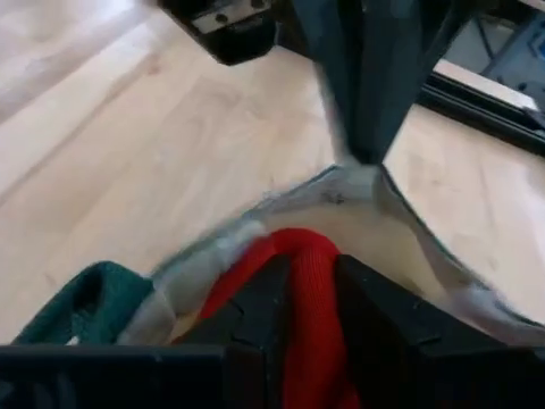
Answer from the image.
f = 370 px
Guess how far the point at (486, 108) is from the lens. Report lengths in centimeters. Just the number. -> 35.2
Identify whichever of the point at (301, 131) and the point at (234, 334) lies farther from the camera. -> point at (301, 131)
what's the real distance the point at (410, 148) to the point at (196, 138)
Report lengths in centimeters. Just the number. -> 17.1
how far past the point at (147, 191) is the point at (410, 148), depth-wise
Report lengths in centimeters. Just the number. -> 8.6
